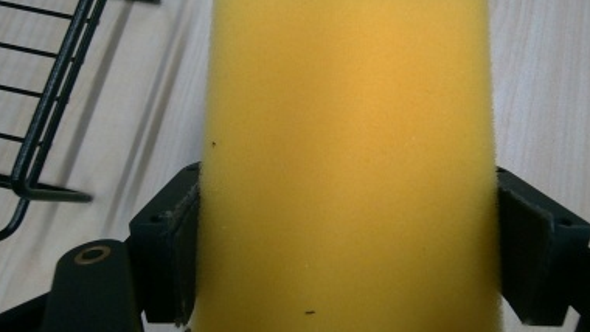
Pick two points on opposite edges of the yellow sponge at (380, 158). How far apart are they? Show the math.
True span: about 6.9 cm
Edge pixels: (202, 158), (492, 158)
Span in the image = 492 - 202 = 290 px
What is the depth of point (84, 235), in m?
0.151
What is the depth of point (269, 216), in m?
0.073
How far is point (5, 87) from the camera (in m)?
0.167
